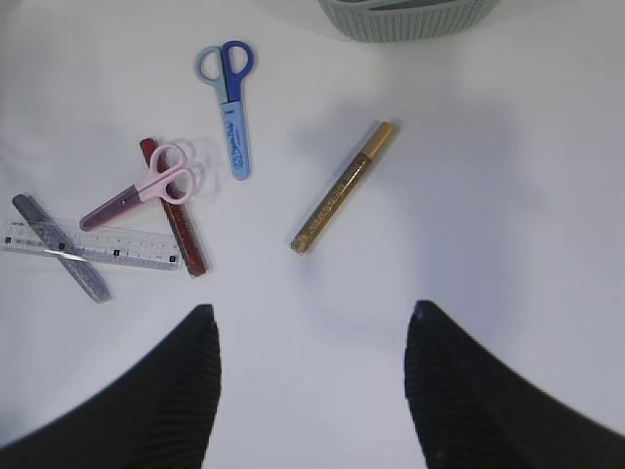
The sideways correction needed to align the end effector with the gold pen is 0.038 m to the right.
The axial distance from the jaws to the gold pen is 0.269 m.
